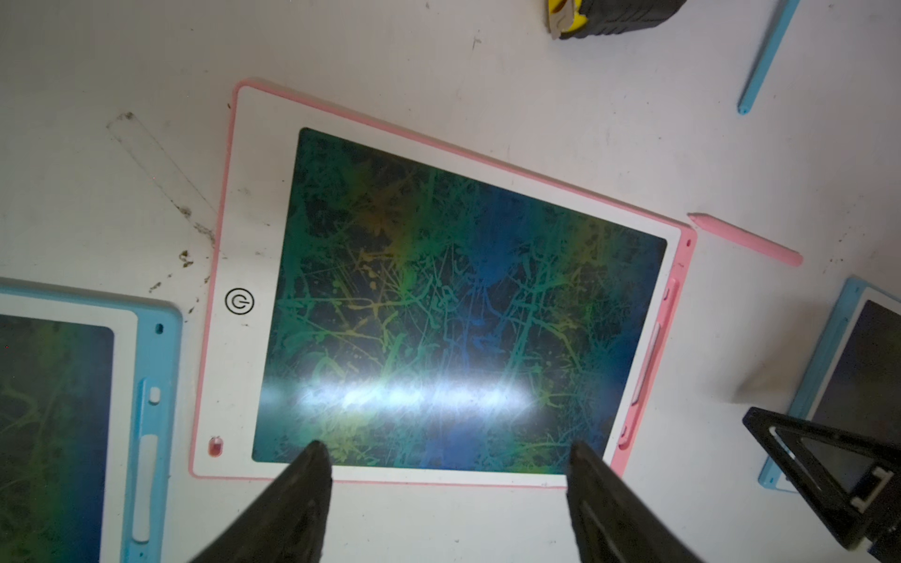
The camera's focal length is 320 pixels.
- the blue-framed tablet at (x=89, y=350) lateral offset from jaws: Left: 168 millimetres.
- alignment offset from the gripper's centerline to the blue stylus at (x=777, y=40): Right: 221 millimetres and up: 127 millimetres.
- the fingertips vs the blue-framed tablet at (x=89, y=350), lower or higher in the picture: Lower.
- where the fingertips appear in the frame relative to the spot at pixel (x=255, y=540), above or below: Above.
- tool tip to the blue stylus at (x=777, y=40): 320 millimetres.
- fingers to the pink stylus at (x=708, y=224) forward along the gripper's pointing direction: 155 millimetres.
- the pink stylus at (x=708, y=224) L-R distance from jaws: Right: 186 millimetres.
